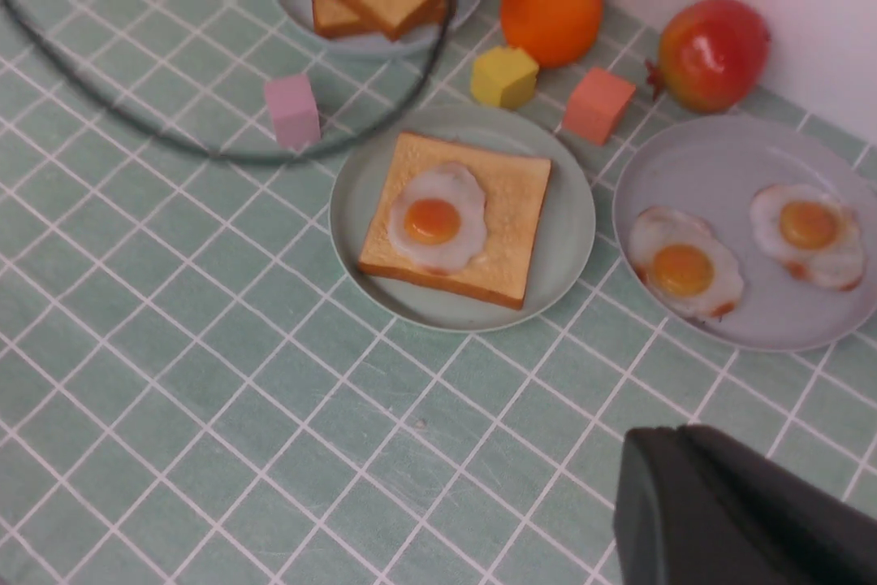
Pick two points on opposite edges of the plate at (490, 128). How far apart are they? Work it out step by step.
True size ≈ 18.4 cm
Edges: (362, 290), (567, 150)
Size in the image = √((567 - 362)² + (290 - 150)²) = 248 px
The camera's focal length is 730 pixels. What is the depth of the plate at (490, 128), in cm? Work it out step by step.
Depth = focal length · true size / size in the image = 730 · 18.4 / 248 = 54.2 cm
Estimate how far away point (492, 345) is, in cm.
49.9
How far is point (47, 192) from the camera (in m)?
0.558
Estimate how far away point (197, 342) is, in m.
0.503
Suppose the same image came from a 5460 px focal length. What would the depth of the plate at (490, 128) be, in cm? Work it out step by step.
Depth = focal length · true size / size in the image = 5460 · 18.4 / 248 = 405.1 cm
